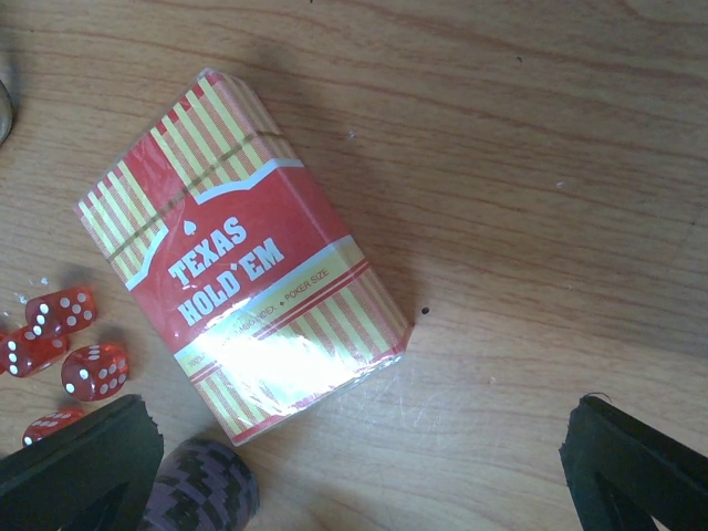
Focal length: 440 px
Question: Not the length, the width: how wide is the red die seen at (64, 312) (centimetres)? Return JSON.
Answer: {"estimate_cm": 1.5}

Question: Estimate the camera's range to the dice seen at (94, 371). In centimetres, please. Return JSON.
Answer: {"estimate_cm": 15.2}

